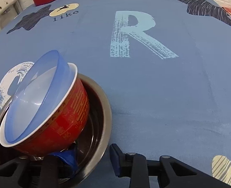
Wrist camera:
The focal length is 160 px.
In terms of depth, which comes first from the camera: the bench at pixel (179, 88) or the surface at (197, 165)?
surface at (197, 165)
How far off is the red bowl at pixel (61, 126) from whoever took this picture? I need it in metres. Digits only.
0.097
Under 0.5m from the camera, the surface at (170, 65)? (yes/no)
Yes
